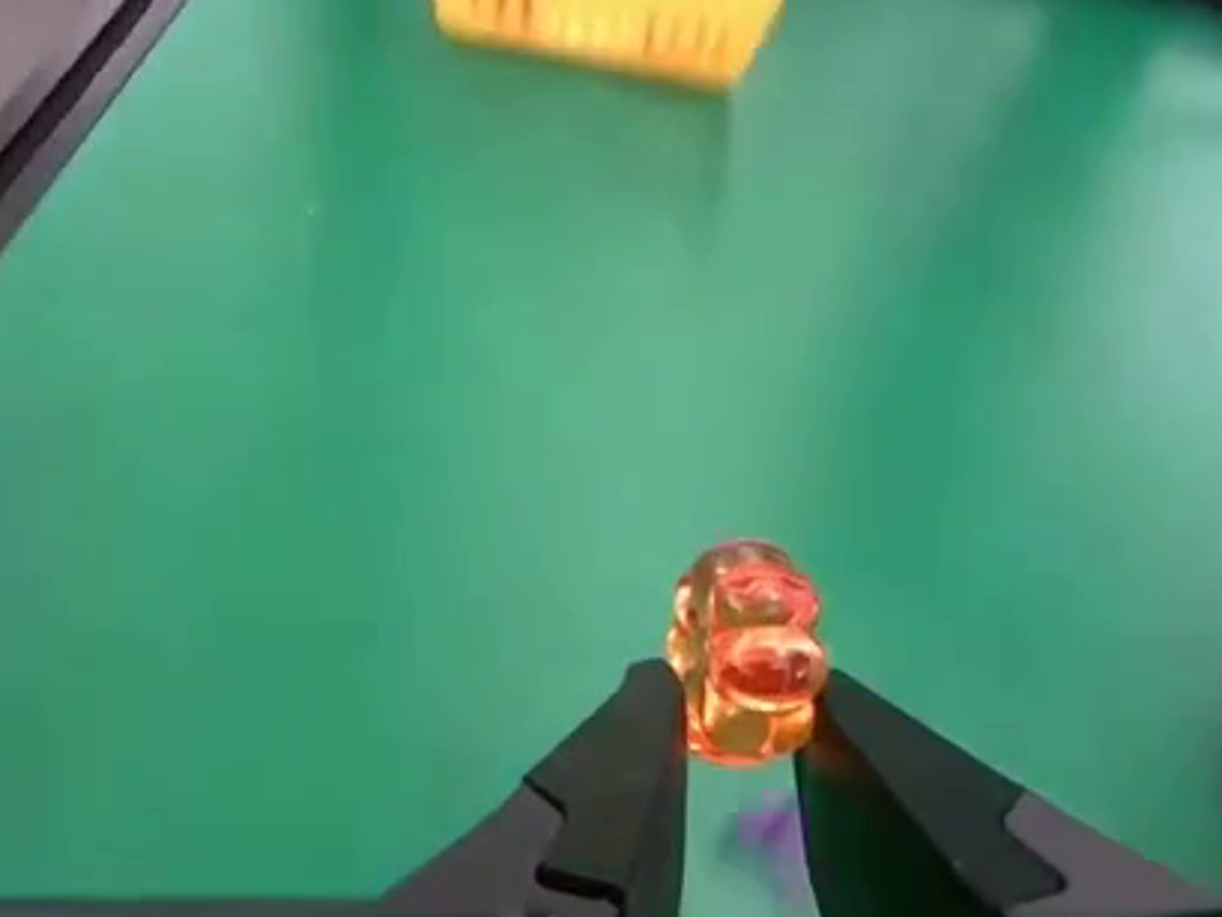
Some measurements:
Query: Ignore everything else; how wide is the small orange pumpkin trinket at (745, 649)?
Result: Just about 1.6 cm.
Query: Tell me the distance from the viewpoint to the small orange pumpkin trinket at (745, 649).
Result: I'd say 9.8 cm.
